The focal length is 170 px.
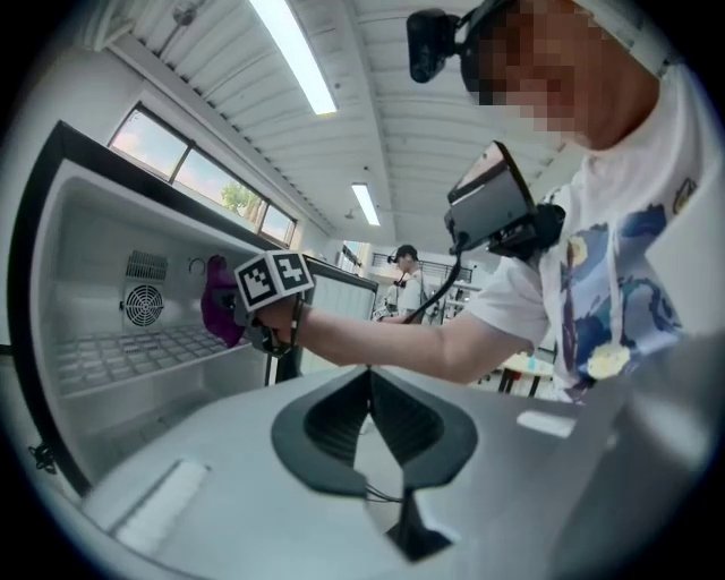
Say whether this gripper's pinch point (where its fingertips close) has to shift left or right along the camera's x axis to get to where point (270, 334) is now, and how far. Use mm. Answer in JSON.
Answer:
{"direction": "left", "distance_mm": 157}

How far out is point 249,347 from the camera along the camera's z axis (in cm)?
31.2

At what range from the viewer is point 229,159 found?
1644mm

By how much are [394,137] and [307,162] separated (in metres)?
1.309

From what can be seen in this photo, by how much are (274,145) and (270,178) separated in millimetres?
642

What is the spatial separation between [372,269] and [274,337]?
401.6 cm

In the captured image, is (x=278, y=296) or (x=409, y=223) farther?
(x=409, y=223)

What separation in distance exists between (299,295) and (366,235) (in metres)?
4.242

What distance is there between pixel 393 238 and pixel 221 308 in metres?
4.130

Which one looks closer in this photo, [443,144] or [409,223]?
[443,144]

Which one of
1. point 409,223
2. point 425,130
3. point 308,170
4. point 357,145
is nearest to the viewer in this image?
point 425,130

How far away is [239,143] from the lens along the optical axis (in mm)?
1544

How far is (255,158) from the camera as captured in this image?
1.868 m

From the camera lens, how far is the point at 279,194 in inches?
105.90

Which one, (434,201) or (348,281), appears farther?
(434,201)

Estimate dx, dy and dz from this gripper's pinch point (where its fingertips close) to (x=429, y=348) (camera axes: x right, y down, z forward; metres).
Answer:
(0.085, 0.039, 0.113)

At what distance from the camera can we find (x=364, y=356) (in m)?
0.228

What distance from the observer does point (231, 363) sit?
1.022ft

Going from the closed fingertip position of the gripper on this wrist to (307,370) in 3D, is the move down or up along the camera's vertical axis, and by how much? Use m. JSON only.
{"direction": "down", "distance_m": 0.152}

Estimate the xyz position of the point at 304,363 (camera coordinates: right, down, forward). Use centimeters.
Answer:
(-13.3, 17.8, 34.6)

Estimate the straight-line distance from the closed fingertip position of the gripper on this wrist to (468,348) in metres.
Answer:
0.171

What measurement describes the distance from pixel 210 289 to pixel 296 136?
2.271m

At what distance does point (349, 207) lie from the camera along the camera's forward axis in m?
3.243

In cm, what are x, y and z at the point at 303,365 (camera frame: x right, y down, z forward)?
(-13.3, 18.1, 34.0)

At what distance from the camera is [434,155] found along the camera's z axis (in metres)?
1.546

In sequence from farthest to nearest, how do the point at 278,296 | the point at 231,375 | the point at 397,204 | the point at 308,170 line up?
the point at 397,204, the point at 308,170, the point at 231,375, the point at 278,296

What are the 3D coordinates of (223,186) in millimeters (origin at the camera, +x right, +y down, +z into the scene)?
(-2102, -1456, 1919)
